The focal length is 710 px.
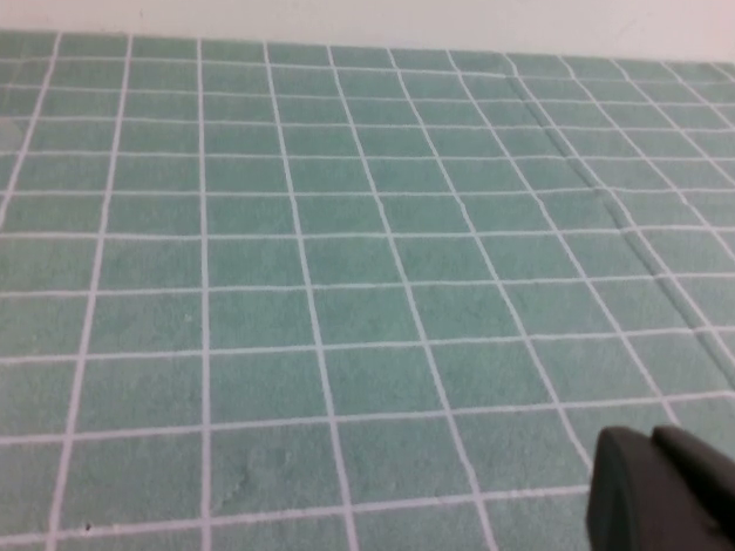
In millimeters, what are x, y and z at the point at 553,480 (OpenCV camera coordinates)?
(74, 81, 282)

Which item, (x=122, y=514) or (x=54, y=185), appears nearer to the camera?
(x=122, y=514)

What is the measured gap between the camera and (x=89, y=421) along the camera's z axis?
10.61 inches

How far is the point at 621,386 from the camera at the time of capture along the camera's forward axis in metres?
0.329

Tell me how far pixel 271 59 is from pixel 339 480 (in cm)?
37.4

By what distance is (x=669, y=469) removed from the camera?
97 millimetres

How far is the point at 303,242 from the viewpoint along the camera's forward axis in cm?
37.6

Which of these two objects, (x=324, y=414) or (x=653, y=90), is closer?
(x=324, y=414)

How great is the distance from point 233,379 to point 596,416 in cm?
15.7

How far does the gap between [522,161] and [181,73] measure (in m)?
0.246

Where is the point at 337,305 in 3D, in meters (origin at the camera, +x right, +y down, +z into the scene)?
(-0.015, 0.015, 0.341)

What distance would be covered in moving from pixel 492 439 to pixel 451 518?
0.144 ft

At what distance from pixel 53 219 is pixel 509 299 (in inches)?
9.27

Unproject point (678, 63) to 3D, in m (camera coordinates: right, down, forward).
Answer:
(0.283, -0.193, 0.658)

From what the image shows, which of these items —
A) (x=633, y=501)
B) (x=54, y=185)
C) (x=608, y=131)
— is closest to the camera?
(x=633, y=501)

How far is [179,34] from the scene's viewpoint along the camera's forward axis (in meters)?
0.552

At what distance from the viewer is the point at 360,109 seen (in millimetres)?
503

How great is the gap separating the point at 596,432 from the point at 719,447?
0.179ft

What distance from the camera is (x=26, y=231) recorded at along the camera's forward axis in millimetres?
349

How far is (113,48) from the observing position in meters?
0.519

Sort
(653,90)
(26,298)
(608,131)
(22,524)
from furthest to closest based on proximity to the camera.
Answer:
(653,90) → (608,131) → (26,298) → (22,524)

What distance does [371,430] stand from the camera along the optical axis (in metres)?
0.286
